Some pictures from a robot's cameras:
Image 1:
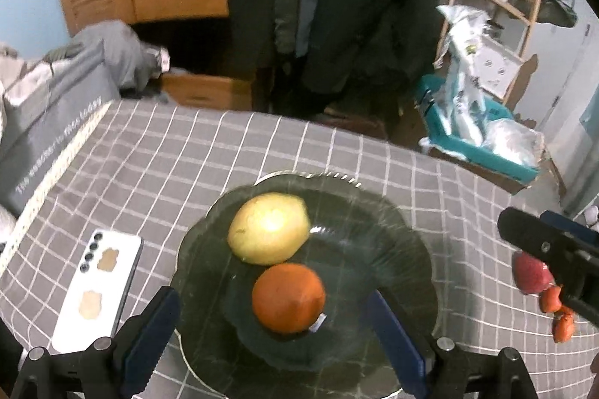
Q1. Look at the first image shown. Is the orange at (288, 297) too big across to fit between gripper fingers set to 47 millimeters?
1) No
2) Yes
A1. 2

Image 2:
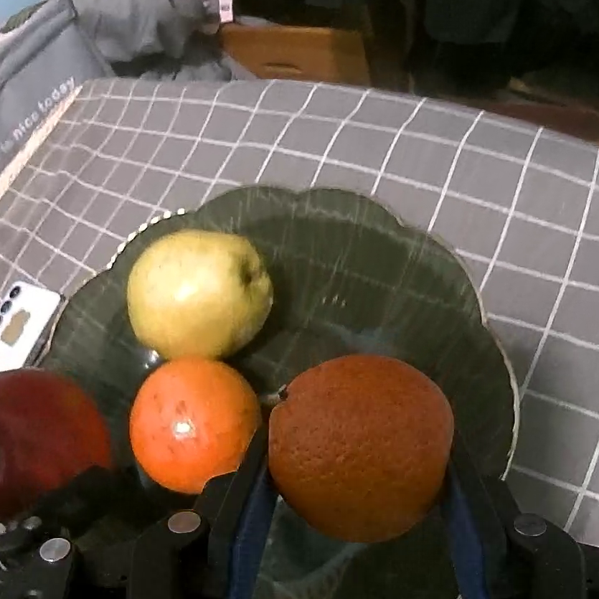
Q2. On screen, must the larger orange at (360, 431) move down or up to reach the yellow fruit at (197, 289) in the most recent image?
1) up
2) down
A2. 1

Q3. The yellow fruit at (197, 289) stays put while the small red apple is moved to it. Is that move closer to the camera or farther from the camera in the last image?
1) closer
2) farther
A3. 2

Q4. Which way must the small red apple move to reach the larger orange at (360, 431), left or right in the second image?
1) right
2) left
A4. 1

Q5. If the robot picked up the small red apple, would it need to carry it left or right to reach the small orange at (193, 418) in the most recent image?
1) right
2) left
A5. 1

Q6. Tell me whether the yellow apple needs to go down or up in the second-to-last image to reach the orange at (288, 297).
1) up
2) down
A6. 2

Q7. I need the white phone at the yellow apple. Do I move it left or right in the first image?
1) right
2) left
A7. 1

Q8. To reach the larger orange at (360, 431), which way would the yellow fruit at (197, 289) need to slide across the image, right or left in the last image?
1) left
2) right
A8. 2

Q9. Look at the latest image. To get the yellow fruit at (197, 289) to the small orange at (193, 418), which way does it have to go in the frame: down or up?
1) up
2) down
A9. 2

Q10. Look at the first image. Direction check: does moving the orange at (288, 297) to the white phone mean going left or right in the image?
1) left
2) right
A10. 1

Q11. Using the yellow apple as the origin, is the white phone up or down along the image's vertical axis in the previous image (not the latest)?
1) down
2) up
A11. 1

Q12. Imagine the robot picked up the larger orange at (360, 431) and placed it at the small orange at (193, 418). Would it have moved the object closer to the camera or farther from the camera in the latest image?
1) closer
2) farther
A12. 2

